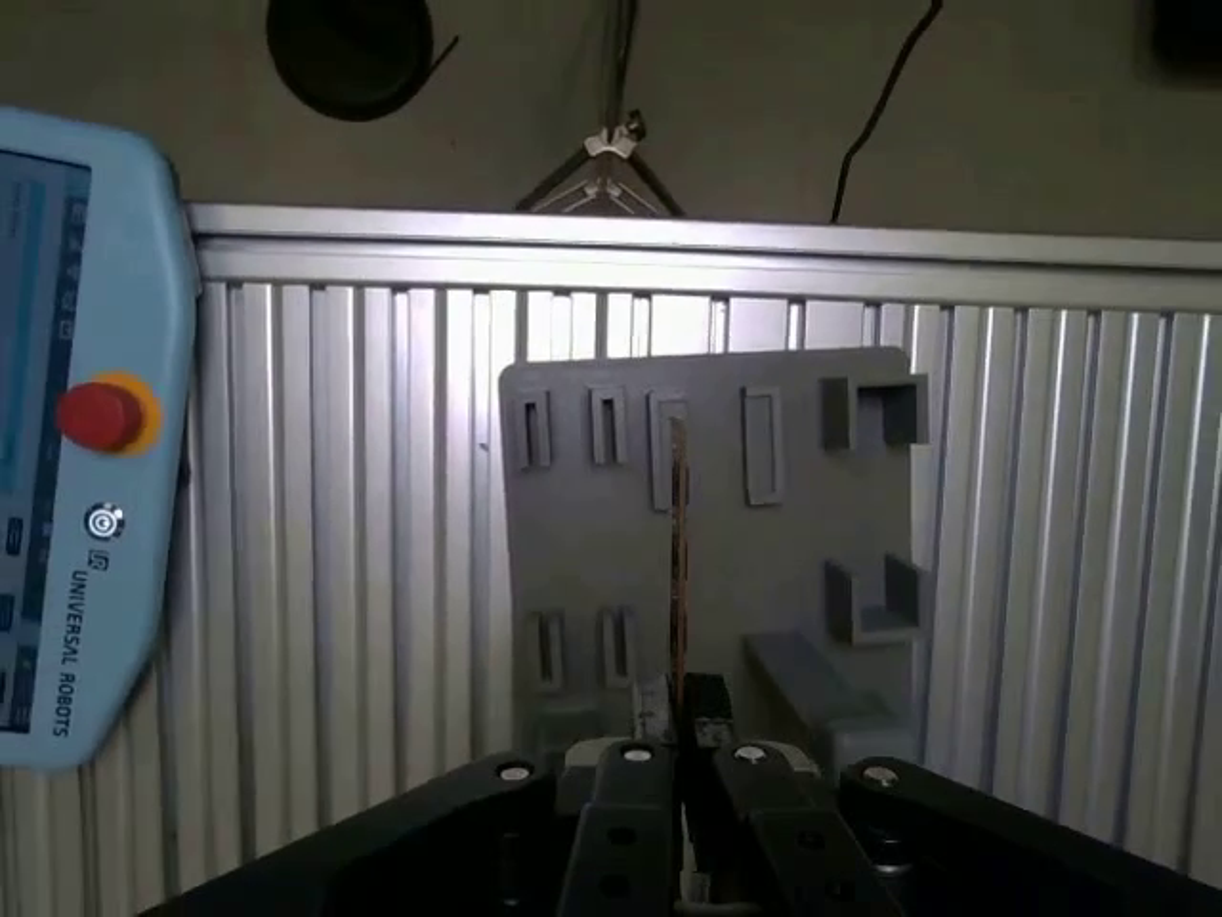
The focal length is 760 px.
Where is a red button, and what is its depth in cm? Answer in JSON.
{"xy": [100, 415], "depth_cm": 31.5}
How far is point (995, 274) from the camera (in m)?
0.39
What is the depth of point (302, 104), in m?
1.12
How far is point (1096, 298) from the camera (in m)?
0.39
